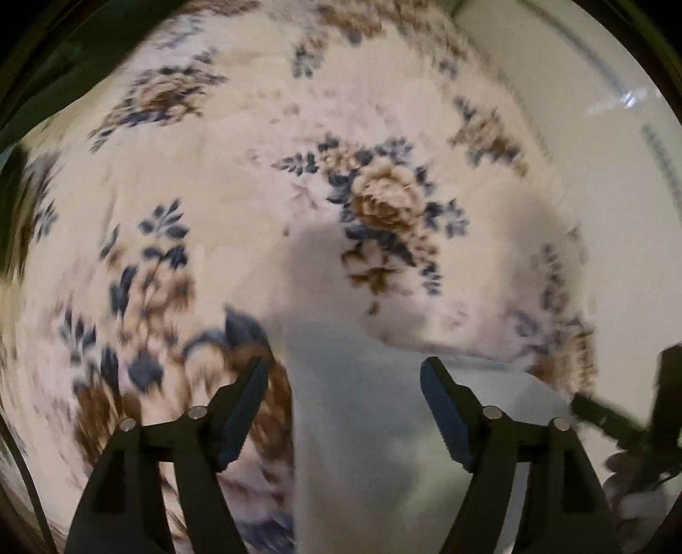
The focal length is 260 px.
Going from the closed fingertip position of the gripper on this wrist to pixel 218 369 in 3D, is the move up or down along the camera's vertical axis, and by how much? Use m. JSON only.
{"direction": "down", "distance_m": 0.048}

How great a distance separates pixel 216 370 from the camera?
22.7cm

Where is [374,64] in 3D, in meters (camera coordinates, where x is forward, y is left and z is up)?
(0.393, -0.062, 0.466)

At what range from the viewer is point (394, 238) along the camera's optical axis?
30.2cm

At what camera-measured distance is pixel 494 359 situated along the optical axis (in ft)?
1.065

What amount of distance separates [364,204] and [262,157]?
0.141 m

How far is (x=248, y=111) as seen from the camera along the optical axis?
11.44 inches

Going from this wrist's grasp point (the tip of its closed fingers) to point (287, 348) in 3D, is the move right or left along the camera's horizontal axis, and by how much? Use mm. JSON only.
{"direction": "left", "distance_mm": 57}

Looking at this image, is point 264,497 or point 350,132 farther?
point 350,132

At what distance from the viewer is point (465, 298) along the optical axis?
1.048 ft

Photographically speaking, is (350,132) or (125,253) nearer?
(125,253)

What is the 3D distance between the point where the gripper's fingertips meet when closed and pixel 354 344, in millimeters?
144

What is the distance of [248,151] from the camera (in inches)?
11.01

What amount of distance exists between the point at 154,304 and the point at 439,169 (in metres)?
0.421

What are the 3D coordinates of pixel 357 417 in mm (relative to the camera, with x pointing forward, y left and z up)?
(254, -15, -142)

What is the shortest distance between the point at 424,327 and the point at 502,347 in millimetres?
149

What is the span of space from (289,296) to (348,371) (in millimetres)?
100

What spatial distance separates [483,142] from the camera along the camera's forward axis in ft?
1.356

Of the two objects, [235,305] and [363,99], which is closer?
[235,305]

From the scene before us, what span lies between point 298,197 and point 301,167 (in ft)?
0.141

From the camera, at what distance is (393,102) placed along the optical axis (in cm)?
37.2

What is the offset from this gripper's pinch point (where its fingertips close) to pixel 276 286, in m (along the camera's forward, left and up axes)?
(0.130, 0.069, 0.035)

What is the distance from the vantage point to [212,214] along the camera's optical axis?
9.93 inches

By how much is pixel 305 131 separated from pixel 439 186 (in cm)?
20.7

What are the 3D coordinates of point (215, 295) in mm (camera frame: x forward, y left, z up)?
(242, 132, -9)
